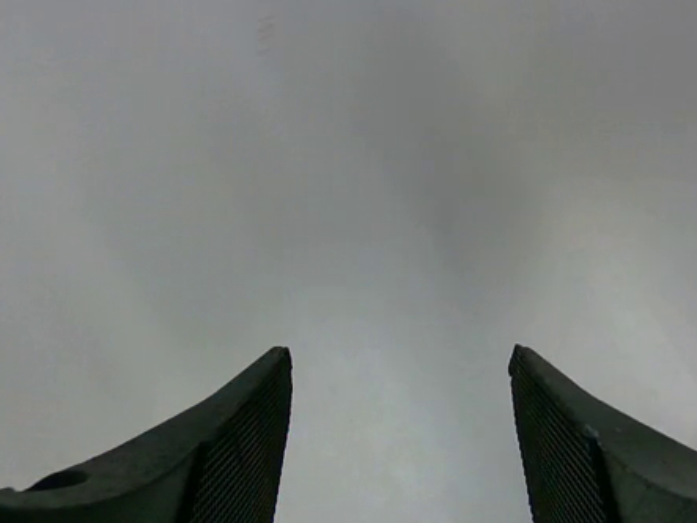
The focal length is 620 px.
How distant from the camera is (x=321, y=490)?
0.258m

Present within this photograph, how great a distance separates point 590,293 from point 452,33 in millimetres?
109

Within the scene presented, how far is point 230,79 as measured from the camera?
0.801 feet

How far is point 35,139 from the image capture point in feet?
0.871

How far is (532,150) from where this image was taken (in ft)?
0.728

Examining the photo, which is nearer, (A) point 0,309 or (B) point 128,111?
(B) point 128,111

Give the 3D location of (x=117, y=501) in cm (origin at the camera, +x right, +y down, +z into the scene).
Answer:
(-2.3, 2.4, 6.4)

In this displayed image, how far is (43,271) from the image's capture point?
0.273 meters

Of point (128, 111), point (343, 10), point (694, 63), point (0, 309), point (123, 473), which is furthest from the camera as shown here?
point (0, 309)

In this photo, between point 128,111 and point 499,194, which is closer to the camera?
point 499,194

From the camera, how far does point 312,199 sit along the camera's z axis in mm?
243

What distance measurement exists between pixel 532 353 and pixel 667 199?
114mm

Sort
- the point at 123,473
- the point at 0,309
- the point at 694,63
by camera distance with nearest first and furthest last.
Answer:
the point at 123,473 → the point at 694,63 → the point at 0,309

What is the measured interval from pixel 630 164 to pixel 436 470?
14.0cm

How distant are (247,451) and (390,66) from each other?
0.538 feet

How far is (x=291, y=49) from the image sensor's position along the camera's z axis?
237 mm

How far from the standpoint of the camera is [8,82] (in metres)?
0.265

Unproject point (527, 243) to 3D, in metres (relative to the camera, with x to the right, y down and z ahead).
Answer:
(0.068, -0.007, 0.226)

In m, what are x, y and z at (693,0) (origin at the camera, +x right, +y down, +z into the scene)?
(0.120, -0.091, 0.204)

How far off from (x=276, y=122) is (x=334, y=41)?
0.037 meters

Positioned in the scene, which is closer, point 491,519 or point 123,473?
point 123,473

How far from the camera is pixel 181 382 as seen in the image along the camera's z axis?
0.265 m

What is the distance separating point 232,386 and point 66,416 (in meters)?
0.195
